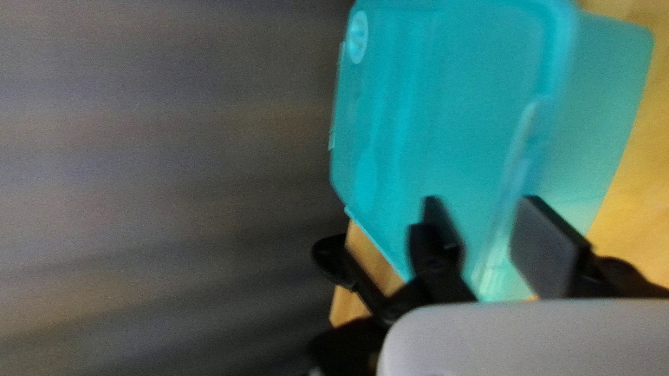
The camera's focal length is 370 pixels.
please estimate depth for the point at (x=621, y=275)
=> 0.110 metres
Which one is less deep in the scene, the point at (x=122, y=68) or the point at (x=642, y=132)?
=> The point at (x=642, y=132)
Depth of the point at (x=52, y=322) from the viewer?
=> 0.552 metres
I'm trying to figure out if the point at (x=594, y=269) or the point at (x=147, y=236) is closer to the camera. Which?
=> The point at (x=594, y=269)
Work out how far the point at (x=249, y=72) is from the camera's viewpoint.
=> 0.523 metres
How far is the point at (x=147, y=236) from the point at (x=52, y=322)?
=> 0.193 metres
